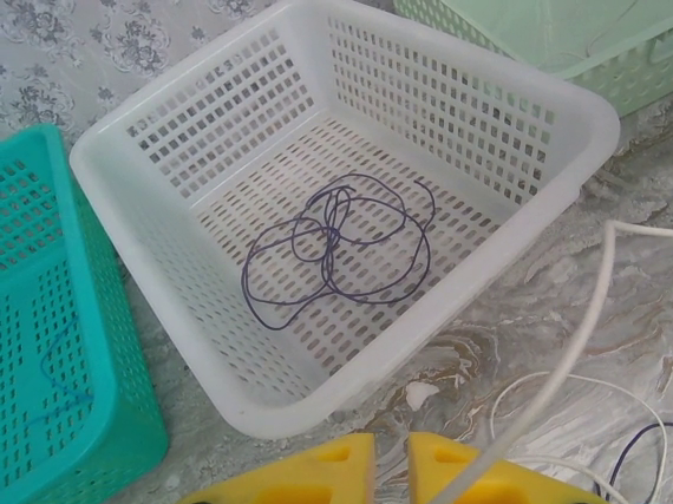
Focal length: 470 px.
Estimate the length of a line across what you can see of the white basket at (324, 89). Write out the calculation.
True size ~ 26.4 cm
Edges: (156, 313), (510, 60)
Size in pixels = sqrt((510 - 156)**2 + (313 - 60)**2) = 435 px
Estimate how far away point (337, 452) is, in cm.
8.1
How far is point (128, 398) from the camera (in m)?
0.279
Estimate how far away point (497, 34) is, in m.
0.488
